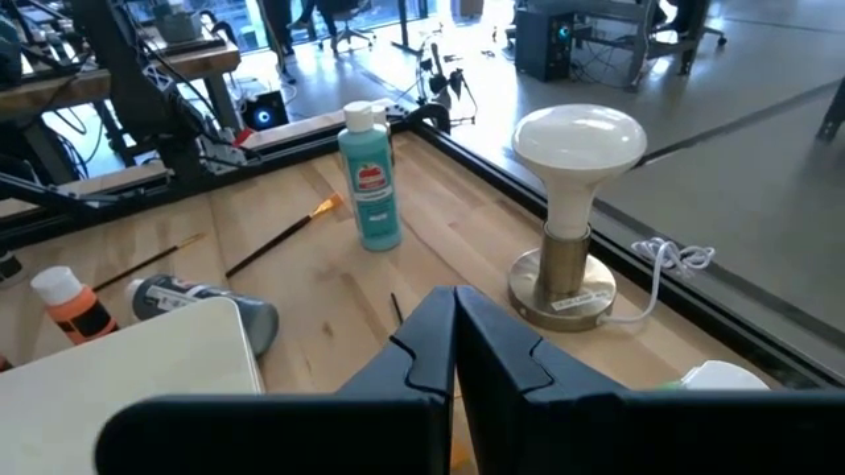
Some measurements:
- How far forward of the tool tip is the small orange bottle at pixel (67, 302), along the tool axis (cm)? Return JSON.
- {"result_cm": 21.2}
